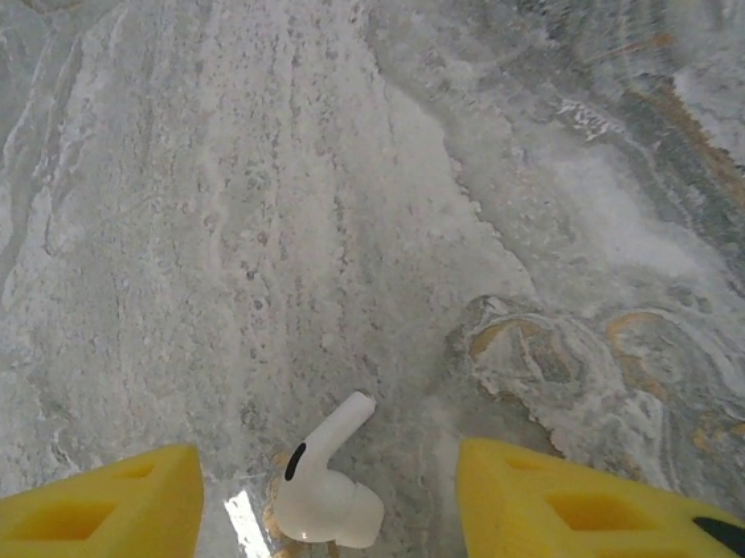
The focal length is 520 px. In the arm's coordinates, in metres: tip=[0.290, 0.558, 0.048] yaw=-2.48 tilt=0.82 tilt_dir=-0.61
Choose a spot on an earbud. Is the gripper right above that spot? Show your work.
Earbud: at (319, 505)
Spot straight below the gripper: (360, 461)
Error right in the picture ≈ -0.007 m
Error up in the picture ≈ -0.009 m
Picture right, in the arm's axes = (cos(yaw), sin(yaw)) = (cos(-2.48), sin(-2.48)) = (-0.789, -0.614)
Picture up, in the arm's axes = (-sin(yaw), cos(yaw)) = (0.614, -0.789)
Move = error right × picture right + error up × picture up = -0.007 × (-0.789, -0.614) + (-0.009) × (0.614, -0.789) = (0.000, 0.011) m
Target = tip + move = (0.290, 0.558) + (0.000, 0.011) = (0.290, 0.569) m
Length of the move = √(0.000² + 0.011²) = 0.011 m
Lined up (within 0.02 m)? 0.011 < 0.02, so yes
